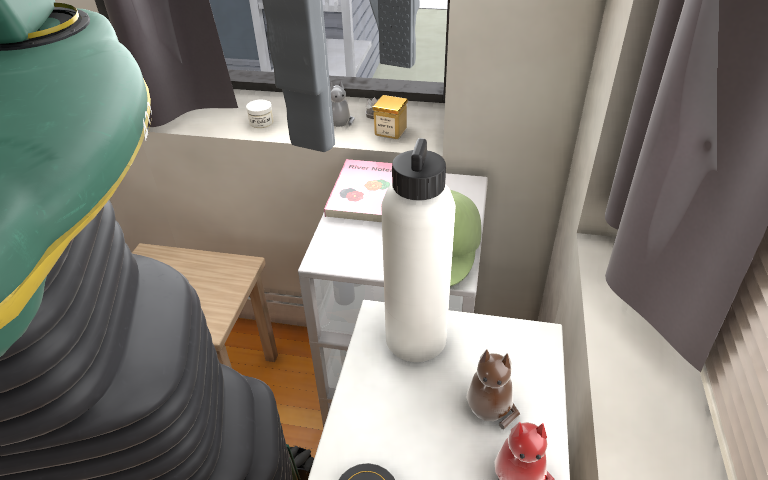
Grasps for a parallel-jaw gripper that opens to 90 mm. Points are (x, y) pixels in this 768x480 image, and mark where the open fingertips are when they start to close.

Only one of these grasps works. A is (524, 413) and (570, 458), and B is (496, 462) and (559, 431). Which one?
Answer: B

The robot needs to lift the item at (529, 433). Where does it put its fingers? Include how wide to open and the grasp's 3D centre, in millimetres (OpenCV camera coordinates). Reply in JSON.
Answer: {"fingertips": [[499, 436], [556, 455]], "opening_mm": 61, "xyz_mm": [155, 222, 629]}

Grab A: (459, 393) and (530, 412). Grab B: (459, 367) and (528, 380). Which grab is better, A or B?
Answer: B

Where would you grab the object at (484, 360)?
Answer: [[468, 368], [519, 378]]

